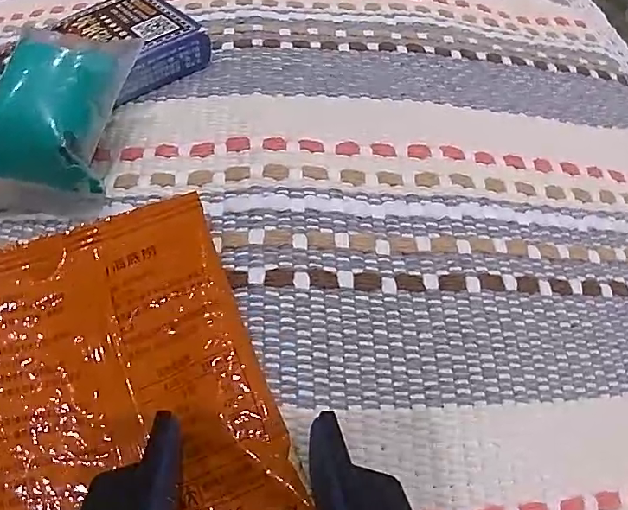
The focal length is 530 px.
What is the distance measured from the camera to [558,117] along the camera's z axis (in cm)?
21.2

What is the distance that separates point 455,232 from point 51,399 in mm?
128

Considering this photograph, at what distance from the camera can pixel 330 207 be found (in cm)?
17.0

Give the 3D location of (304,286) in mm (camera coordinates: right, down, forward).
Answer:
(-3, 9, 152)

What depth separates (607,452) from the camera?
0.127 metres

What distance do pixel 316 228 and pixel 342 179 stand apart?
0.93 inches

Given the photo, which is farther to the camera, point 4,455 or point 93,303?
point 93,303

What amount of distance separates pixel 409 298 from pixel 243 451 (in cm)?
6.6

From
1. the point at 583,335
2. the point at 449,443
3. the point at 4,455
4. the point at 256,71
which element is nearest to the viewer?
the point at 4,455

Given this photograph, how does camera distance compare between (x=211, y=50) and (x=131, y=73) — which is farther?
(x=211, y=50)

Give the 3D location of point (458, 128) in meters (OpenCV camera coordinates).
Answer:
(0.057, -0.050, 0.199)

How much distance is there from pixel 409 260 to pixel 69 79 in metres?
0.120

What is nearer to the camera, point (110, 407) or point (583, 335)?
point (110, 407)

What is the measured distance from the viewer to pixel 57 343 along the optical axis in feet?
0.412

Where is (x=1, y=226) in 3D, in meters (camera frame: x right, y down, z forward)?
(-0.105, -0.012, 0.159)

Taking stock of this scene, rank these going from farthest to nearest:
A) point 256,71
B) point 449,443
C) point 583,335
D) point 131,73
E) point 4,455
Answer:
point 256,71 > point 131,73 > point 583,335 > point 449,443 > point 4,455

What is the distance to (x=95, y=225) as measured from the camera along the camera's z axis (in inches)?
5.95

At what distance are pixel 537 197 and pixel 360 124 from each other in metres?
0.070

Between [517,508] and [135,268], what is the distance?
121 mm

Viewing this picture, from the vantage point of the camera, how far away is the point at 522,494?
120 millimetres

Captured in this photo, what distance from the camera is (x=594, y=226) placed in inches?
6.94

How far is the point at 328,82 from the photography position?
8.30 inches

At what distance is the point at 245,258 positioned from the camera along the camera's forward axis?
15.6 cm
